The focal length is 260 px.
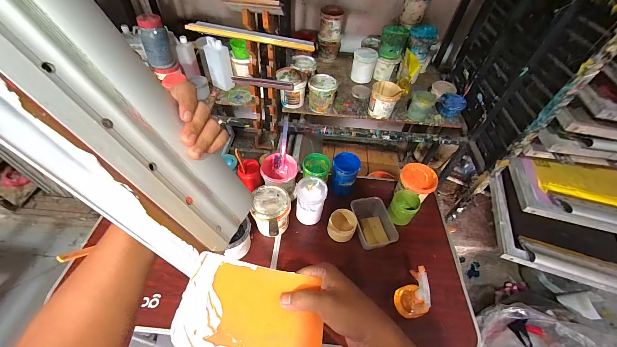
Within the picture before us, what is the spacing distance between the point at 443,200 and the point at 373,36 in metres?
1.094

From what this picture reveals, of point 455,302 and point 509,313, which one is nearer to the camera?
point 455,302

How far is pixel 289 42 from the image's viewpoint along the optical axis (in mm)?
768

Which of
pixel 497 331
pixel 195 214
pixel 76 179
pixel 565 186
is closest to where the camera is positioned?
pixel 76 179

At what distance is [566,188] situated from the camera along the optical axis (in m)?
0.858

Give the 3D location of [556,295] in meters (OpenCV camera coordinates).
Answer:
(1.247, 0.615, 1.304)

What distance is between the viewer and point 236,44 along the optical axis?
1.157 metres

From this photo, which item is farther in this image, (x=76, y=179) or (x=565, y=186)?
(x=565, y=186)

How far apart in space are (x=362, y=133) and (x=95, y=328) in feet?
3.383

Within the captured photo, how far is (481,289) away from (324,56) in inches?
60.84

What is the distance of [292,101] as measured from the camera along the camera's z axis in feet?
3.720

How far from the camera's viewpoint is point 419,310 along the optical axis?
694 millimetres

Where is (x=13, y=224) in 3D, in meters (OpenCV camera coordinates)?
(-1.701, 0.296, 1.492)

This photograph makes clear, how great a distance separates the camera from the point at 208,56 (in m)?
1.139

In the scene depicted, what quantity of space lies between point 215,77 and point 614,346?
184.4 cm

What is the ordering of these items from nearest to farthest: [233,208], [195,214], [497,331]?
[195,214] < [233,208] < [497,331]

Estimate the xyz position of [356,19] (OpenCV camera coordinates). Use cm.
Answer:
(26.2, -83.1, 139.9)

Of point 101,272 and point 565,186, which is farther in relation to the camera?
point 565,186

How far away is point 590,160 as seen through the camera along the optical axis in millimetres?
804

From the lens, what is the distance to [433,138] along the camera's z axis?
1.133 m

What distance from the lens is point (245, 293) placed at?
280 mm

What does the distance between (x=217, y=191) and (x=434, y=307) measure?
0.740m

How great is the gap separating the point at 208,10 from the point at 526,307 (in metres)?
2.018
